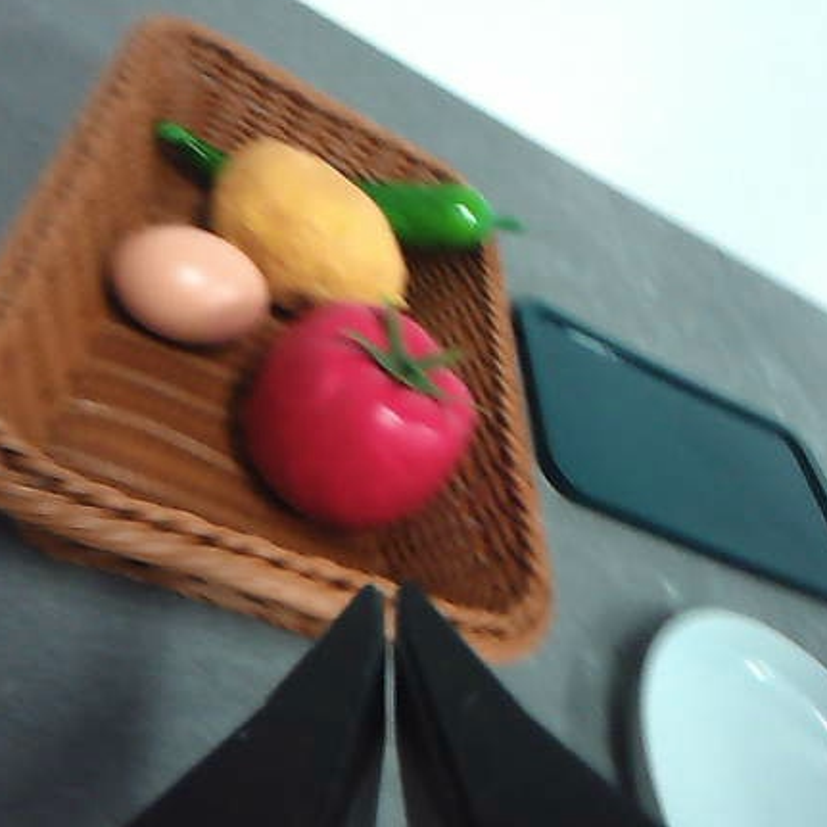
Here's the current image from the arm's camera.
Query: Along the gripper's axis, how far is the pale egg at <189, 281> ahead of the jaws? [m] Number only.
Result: 0.209
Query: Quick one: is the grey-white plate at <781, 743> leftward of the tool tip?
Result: No
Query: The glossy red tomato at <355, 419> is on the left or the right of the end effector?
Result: left
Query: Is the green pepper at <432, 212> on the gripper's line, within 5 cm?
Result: Yes
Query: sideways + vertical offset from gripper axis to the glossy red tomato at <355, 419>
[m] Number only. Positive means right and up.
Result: (-0.012, -0.032)
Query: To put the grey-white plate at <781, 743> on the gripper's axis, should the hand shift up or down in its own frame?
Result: down
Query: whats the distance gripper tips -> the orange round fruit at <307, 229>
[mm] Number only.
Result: 254
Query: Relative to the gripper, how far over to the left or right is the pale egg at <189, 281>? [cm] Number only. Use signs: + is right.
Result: -7.5
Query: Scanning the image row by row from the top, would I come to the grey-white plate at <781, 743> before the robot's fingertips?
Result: No
